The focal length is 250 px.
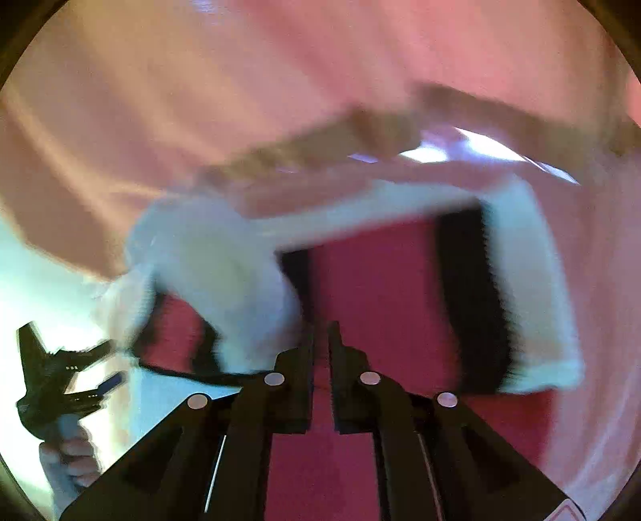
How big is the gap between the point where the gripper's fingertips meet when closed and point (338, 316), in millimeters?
59

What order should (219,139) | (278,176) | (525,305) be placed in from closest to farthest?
(525,305)
(219,139)
(278,176)

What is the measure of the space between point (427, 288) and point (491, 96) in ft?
0.66

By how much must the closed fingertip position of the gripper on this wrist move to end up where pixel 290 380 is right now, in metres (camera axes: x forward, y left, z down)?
(-0.048, 0.012, 0.003)

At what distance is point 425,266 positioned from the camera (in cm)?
17.7

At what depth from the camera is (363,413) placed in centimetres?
6.9

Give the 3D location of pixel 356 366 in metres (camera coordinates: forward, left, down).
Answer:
(0.089, -0.013, 0.037)

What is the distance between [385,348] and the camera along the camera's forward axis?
0.525 ft

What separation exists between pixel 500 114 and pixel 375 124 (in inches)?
5.42

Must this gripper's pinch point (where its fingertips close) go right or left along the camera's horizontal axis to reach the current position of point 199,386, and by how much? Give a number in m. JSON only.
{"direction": "left", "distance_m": 0.121}

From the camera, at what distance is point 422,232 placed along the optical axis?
194 mm

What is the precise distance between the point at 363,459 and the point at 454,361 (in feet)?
0.29

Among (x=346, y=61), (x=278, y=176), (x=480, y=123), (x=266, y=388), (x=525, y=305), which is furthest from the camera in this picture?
(x=278, y=176)

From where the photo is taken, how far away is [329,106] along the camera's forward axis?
22.8 centimetres

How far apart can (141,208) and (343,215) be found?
328 mm

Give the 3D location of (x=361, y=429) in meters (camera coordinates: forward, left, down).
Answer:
(0.068, -0.013, 0.052)

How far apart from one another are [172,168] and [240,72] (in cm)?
17.5

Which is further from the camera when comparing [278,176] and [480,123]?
[278,176]

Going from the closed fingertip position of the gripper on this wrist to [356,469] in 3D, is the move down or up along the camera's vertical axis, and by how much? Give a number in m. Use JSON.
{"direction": "down", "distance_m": 0.096}

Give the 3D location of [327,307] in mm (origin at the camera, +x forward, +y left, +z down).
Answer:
(194, -4, 29)

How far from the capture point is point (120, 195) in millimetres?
279

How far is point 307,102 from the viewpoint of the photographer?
8.70 inches

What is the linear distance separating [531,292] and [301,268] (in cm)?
19.4

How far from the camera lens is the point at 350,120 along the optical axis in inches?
9.63

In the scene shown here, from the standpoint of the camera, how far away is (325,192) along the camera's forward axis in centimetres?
27.8

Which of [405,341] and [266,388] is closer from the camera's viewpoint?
[266,388]
